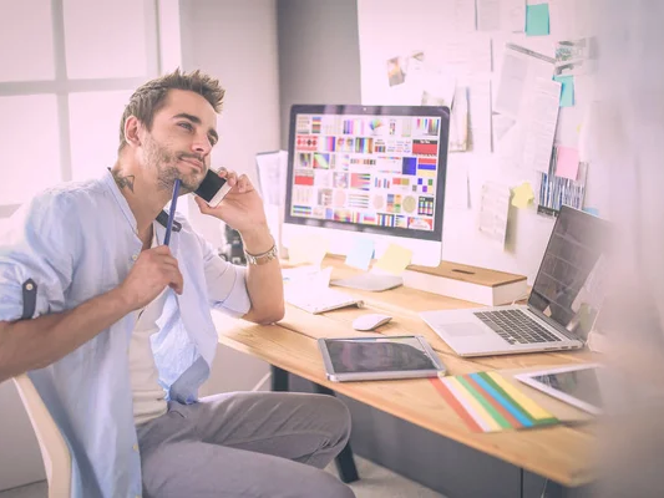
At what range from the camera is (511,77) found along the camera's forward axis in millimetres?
2265

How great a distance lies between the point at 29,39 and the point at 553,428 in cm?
208

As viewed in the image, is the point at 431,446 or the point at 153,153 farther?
the point at 431,446

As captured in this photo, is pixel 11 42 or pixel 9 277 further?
pixel 11 42

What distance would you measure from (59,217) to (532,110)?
1289mm

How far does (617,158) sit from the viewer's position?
58 cm

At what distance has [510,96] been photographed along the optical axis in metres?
2.28

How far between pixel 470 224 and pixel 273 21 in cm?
116

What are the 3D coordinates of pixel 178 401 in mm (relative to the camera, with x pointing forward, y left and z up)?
(1865, 351, -350)

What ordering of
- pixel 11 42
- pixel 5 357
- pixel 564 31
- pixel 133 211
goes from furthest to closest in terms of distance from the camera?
1. pixel 11 42
2. pixel 564 31
3. pixel 133 211
4. pixel 5 357

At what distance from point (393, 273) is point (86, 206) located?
0.91 meters

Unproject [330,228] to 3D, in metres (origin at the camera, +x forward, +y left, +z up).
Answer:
(2.39, 0.00, 0.06)

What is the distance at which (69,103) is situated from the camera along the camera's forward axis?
271 cm

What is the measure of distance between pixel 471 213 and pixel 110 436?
1.29 m

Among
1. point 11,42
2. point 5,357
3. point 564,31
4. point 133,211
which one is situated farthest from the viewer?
point 11,42

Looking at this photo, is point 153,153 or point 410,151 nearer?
point 153,153

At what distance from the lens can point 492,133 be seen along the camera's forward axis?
235cm

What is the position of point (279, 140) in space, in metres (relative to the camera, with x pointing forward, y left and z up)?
(3.11, 0.20, 0.42)

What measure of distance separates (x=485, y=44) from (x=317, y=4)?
2.55 feet

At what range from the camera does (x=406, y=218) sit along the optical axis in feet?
7.32

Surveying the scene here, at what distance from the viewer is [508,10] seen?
2245mm

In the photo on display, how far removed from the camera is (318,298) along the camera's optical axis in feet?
7.23

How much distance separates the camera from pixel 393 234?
2259 millimetres
